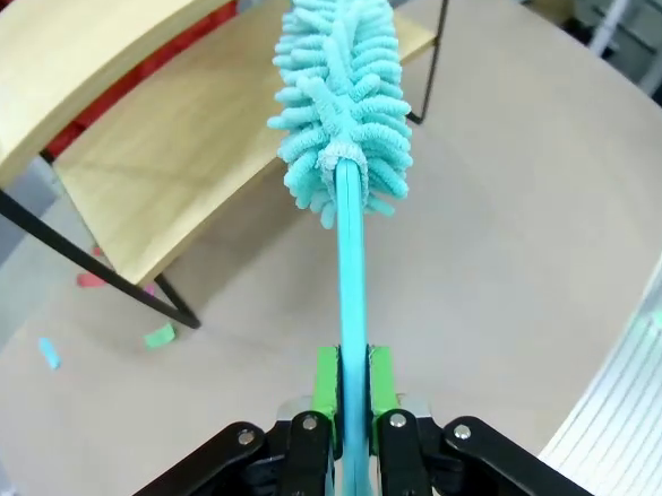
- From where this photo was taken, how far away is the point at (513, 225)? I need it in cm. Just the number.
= 48.9
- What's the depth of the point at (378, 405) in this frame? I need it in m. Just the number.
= 0.114
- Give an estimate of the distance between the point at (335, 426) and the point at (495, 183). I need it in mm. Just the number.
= 471
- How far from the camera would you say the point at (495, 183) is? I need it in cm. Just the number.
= 51.2
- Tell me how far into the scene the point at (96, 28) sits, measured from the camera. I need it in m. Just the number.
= 0.181
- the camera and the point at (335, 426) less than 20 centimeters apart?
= yes
